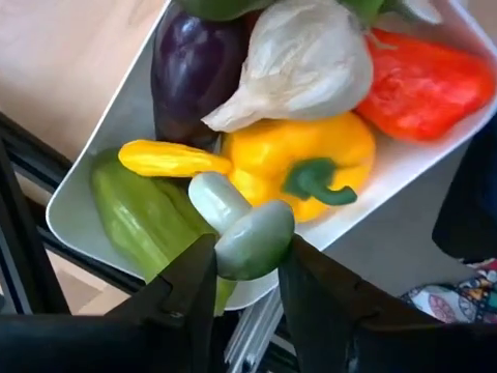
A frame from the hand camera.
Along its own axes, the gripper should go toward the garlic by 2 centimeters right and 6 centimeters up.
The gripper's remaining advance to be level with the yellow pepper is 6 centimeters.
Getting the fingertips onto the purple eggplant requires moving 2 centimeters left, 6 centimeters up and 5 centimeters forward.
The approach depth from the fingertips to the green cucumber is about 7 centimeters.
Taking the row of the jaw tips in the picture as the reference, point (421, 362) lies below it.
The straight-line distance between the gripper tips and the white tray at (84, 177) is 12 centimeters.
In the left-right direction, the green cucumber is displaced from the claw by 4 centimeters left.
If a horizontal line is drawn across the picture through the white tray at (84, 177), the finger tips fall below it.
